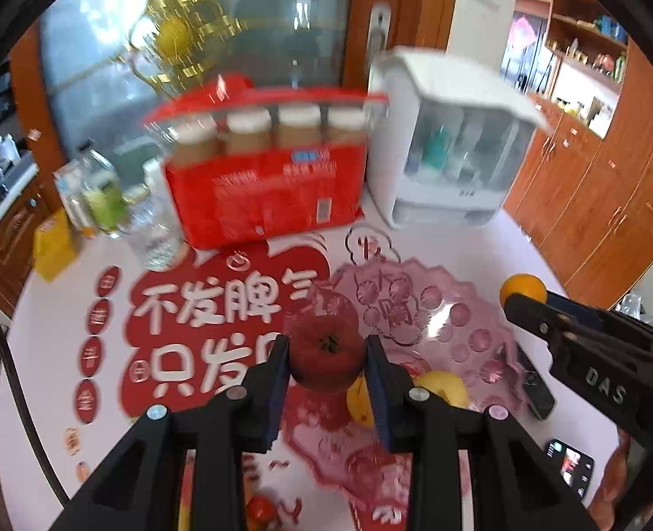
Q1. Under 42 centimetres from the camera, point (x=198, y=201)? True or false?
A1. True.

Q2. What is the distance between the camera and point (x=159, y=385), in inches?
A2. It's roughly 10.0 inches from the lens.

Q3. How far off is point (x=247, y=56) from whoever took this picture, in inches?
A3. Roughly 13.7 inches from the viewpoint.

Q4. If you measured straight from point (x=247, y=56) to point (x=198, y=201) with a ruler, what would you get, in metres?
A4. approx 0.281 metres

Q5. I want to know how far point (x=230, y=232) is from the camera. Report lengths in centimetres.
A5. About 37.7 centimetres.

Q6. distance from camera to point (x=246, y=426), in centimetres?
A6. I'd estimate 6.5 centimetres.

